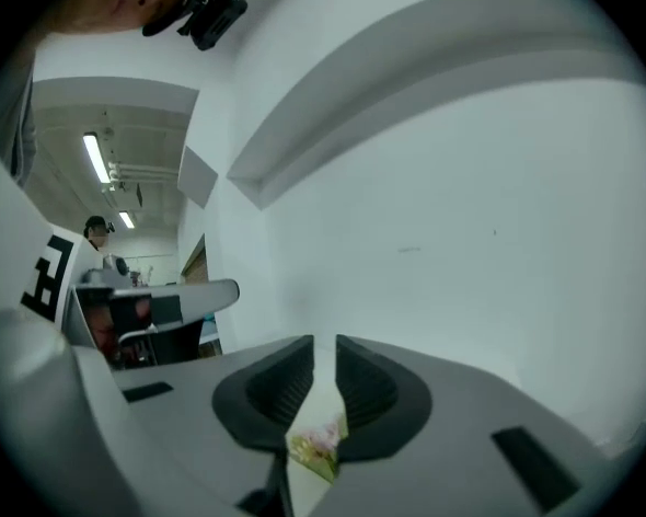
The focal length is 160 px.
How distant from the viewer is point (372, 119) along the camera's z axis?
345 mm

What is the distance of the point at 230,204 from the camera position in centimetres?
62.8

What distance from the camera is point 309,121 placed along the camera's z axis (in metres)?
0.434

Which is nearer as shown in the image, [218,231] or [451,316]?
[451,316]

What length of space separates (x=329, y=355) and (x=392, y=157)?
601 millimetres

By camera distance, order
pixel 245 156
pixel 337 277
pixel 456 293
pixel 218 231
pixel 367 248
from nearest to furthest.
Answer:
pixel 456 293
pixel 367 248
pixel 337 277
pixel 245 156
pixel 218 231

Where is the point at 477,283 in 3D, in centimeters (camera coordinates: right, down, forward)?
(28.9, 4.7, 23.9)

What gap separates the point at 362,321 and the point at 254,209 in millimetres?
637

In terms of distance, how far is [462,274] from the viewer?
0.848 ft

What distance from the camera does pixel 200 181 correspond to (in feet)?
2.197

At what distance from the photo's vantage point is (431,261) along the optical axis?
298 millimetres

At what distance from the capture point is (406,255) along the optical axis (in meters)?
0.333

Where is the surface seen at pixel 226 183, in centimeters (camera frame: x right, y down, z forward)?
(-42.0, -32.3, 62.2)

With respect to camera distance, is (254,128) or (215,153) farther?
(215,153)

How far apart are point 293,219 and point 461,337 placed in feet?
1.912

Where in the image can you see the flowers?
(316, 445)

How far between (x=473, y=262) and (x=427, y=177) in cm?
19.1

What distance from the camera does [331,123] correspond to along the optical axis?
430 mm
